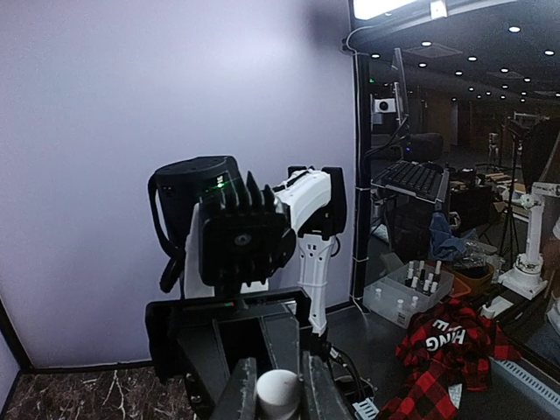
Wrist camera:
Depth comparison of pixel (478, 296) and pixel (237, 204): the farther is pixel (478, 296).
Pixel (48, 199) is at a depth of 21.3 inches.
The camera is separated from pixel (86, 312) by 24.7 inches.
